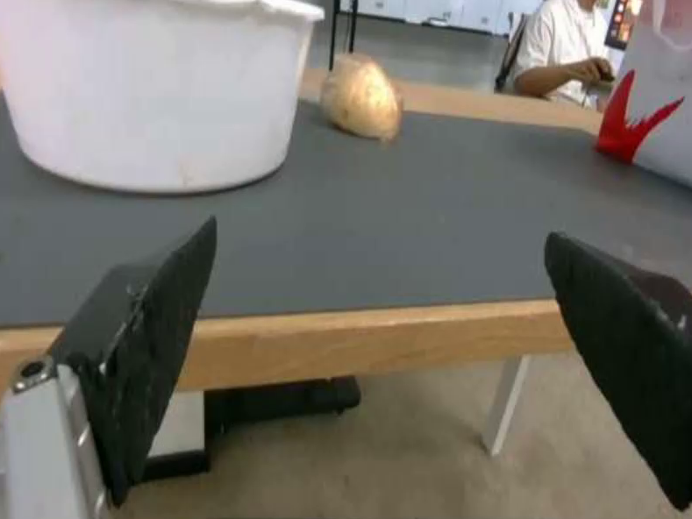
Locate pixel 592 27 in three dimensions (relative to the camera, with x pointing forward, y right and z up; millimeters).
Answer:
(2019, 1193, 842)

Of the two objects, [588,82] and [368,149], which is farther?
[588,82]

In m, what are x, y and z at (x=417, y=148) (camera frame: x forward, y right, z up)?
(0.489, 0.083, 0.096)

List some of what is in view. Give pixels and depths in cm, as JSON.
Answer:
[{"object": "bowl", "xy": [136, 77], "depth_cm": 25.1}]

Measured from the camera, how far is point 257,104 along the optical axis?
28.9cm

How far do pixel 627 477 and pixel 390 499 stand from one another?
77.3 cm

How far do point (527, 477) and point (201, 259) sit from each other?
1.32 metres

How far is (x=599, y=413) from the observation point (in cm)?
148.0

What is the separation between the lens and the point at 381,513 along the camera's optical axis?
1.07 metres

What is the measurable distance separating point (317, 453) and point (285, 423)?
120 millimetres

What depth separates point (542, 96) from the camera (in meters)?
1.94

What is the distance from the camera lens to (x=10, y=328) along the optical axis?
0.18 m

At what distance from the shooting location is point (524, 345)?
24.6 centimetres

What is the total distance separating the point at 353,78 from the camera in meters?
0.46

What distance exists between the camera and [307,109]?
545 mm

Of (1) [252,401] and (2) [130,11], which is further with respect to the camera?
(1) [252,401]

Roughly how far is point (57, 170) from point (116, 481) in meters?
0.25

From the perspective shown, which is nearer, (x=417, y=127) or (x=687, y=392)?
(x=687, y=392)
